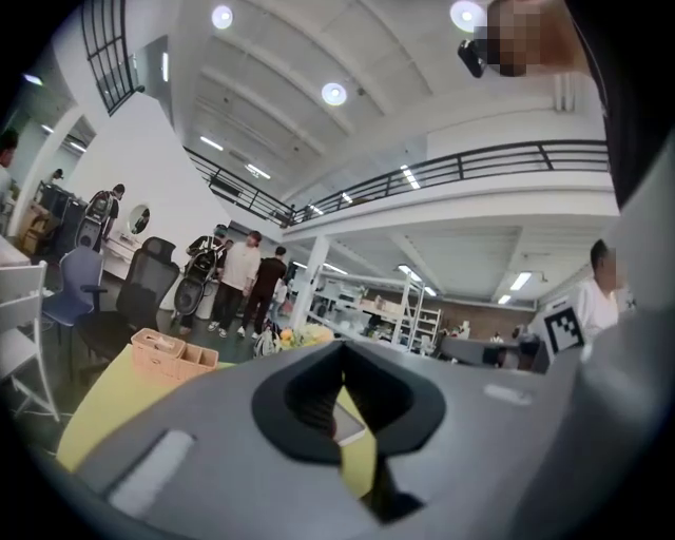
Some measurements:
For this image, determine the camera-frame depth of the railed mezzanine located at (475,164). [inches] It's 80.9 in away.
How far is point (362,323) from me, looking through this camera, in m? It's about 2.781 m away.
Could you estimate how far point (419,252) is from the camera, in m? Maybe 4.005 m.
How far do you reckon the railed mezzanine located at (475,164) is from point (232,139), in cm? About 752.9 cm, straight-line.
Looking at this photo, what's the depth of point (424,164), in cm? I'd estimate 268.9 cm.
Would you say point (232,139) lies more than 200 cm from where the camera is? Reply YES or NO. YES
